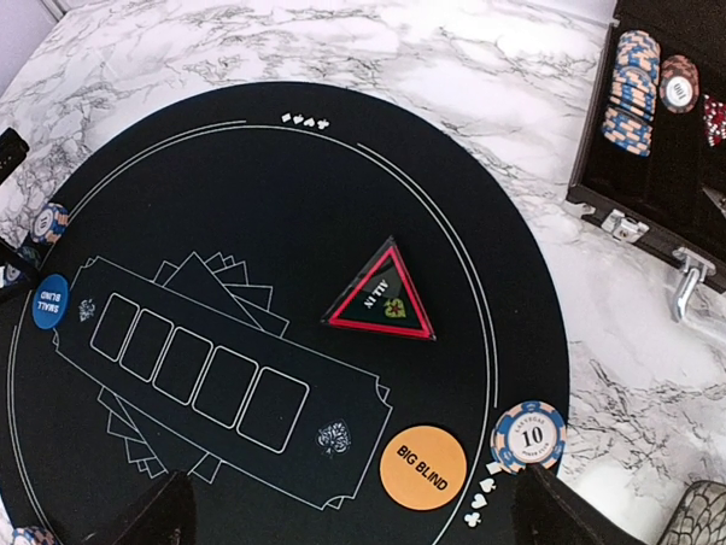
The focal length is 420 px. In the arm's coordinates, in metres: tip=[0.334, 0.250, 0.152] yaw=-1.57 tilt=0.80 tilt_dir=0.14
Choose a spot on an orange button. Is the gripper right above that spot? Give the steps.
Orange button: at (422, 461)
Where the gripper would land: (388, 457)
Error right in the picture ≈ 0.019 m
Error up in the picture ≈ -0.003 m
Picture right, in the arm's axes = (cos(yaw), sin(yaw)) = (cos(-1.57), sin(-1.57)) = (0.001, -1.000)
Picture up, in the arm's axes = (-sin(yaw), cos(yaw)) = (1.000, 0.001)
Move = error right × picture right + error up × picture up = 0.019 × (0.001, -1.000) + (-0.003) × (1.000, 0.001) = (-0.003, -0.019) m
New position = tip + move = (0.334, 0.250) + (-0.003, -0.019) = (0.331, 0.231) m
Distance to move = √((-0.003)² + (-0.019)²) = 0.019 m
Lined up (within 0.02 m)? 0.019 < 0.02, so yes
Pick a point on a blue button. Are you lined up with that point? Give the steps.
Blue button: at (52, 296)
Where the gripper would land: (388, 457)
Error right in the picture ≈ -0.278 m
Error up in the picture ≈ 0.110 m
Picture right, in the arm's axes = (cos(yaw), sin(yaw)) = (cos(-1.57), sin(-1.57)) = (0.001, -1.000)
Picture up, in the arm's axes = (-sin(yaw), cos(yaw)) = (1.000, 0.001)
Move = error right × picture right + error up × picture up = -0.278 × (0.001, -1.000) + 0.110 × (1.000, 0.001) = (0.110, 0.278) m
New position = tip + move = (0.334, 0.250) + (0.110, 0.278) = (0.444, 0.528) m
Distance to move = √(0.110² + 0.278²) = 0.299 m
Lined up (within 0.02 m)? 0.299 ≥ 0.02, so no
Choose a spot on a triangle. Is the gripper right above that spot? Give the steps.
Triangle: at (379, 302)
Where the gripper would land: (388, 457)
Error right in the picture ≈ -0.003 m
Error up in the picture ≈ 0.091 m
Picture right, in the arm's axes = (cos(yaw), sin(yaw)) = (cos(-1.57), sin(-1.57)) = (0.001, -1.000)
Picture up, in the arm's axes = (-sin(yaw), cos(yaw)) = (1.000, 0.001)
Move = error right × picture right + error up × picture up = -0.003 × (0.001, -1.000) + 0.091 × (1.000, 0.001) = (0.091, 0.003) m
New position = tip + move = (0.334, 0.250) + (0.091, 0.003) = (0.425, 0.253) m
Distance to move = √(0.091² + 0.003²) = 0.091 m
Lined up (within 0.02 m)? 0.091 ≥ 0.02, so no
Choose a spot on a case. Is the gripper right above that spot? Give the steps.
Case: at (649, 201)
Where the gripper would land: (388, 457)
Error right in the picture ≈ 0.178 m
Error up in the picture ≈ 0.139 m
Picture right, in the arm's axes = (cos(yaw), sin(yaw)) = (cos(-1.57), sin(-1.57)) = (0.001, -1.000)
Picture up, in the arm's axes = (-sin(yaw), cos(yaw)) = (1.000, 0.001)
Move = error right × picture right + error up × picture up = 0.178 × (0.001, -1.000) + 0.139 × (1.000, 0.001) = (0.139, -0.178) m
New position = tip + move = (0.334, 0.250) + (0.139, -0.178) = (0.473, 0.072) m
Distance to move = √(0.139² + (-0.178)²) = 0.226 m
Lined up (within 0.02 m)? 0.226 ≥ 0.02, so no
